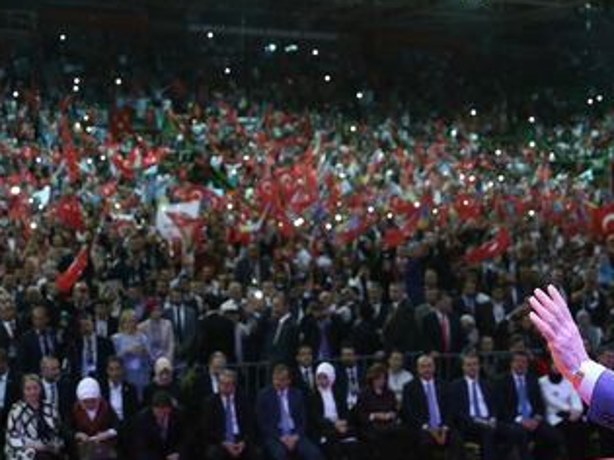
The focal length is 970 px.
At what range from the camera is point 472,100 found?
2844 centimetres

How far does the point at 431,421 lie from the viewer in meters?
9.11

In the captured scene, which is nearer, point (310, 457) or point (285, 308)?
point (310, 457)

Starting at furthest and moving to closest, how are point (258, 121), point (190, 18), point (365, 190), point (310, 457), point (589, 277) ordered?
point (190, 18)
point (258, 121)
point (365, 190)
point (589, 277)
point (310, 457)

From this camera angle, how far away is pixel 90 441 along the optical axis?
8038mm

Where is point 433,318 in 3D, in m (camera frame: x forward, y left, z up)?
(10.85, -1.39, -0.98)

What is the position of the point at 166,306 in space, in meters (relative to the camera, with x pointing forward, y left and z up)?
(10.78, 1.58, -0.86)

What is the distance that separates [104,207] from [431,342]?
6422mm

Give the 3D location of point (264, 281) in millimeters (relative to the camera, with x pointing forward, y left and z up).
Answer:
(12815, 576, -685)

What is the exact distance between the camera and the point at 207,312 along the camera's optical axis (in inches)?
416

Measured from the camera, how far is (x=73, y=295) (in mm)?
10809

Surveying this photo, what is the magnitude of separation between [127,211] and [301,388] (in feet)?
23.1

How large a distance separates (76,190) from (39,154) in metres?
2.50

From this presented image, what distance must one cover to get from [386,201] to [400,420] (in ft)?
24.6

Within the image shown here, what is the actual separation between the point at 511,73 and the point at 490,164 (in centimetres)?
958

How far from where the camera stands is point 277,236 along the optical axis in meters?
14.7

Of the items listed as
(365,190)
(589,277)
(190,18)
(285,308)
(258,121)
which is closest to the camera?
(285,308)

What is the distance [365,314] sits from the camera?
37.9 ft

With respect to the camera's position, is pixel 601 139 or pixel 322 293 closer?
pixel 322 293

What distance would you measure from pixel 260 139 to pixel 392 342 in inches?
427

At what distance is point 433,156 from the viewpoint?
2113cm

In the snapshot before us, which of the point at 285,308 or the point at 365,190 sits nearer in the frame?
the point at 285,308

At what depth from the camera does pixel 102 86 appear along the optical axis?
23698 mm
